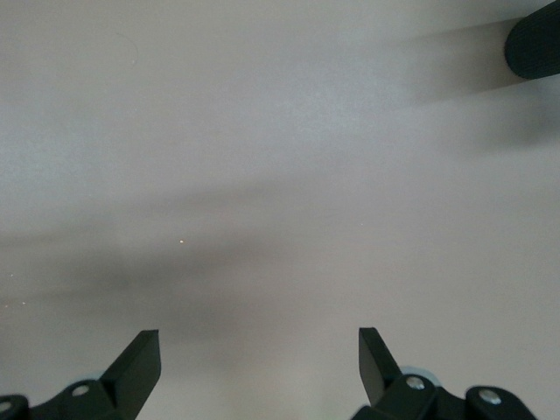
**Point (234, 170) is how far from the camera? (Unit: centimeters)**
56.5 centimeters.

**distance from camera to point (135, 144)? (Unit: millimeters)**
558 millimeters.

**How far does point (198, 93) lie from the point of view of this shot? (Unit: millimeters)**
543 millimeters.

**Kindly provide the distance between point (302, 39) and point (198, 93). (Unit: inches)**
7.3 inches.

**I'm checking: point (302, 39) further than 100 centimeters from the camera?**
Nope.

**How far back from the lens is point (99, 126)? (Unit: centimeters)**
55.3 centimeters.

